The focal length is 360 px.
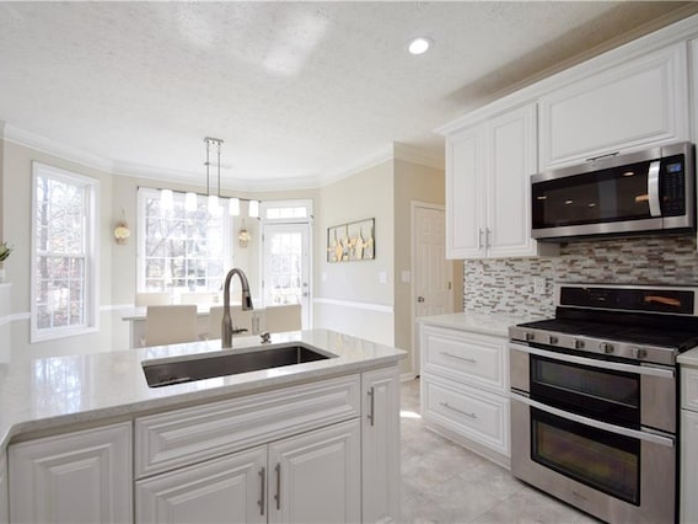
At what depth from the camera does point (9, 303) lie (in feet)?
11.4

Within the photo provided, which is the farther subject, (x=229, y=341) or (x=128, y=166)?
(x=128, y=166)

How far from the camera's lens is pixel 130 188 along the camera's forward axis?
4.84 metres

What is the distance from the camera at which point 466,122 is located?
9.31ft

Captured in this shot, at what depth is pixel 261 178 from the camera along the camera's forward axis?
18.5 ft

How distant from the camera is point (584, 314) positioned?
2375 mm

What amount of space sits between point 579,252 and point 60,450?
287 cm

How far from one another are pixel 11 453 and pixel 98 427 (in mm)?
191

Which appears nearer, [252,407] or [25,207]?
[252,407]

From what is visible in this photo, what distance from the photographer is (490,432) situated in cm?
235

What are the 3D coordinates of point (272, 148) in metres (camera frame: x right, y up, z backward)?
(-0.89, 1.32, -4.18)

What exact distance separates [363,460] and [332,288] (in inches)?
146

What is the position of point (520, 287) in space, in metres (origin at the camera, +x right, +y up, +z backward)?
(1.35, -0.20, -2.85)

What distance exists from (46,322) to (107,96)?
269cm

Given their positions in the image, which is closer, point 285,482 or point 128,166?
point 285,482

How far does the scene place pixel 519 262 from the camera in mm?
2869

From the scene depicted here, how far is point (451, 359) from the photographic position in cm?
261

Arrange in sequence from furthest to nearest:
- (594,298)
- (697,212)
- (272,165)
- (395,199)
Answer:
(272,165) > (395,199) > (594,298) > (697,212)

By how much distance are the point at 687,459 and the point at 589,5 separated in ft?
7.44

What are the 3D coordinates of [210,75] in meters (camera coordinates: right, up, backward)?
(-0.99, 1.34, -2.59)

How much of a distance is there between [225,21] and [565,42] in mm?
2080

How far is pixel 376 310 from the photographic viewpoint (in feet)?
14.3

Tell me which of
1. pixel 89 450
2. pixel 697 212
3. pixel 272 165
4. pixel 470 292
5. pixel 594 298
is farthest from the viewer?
pixel 272 165
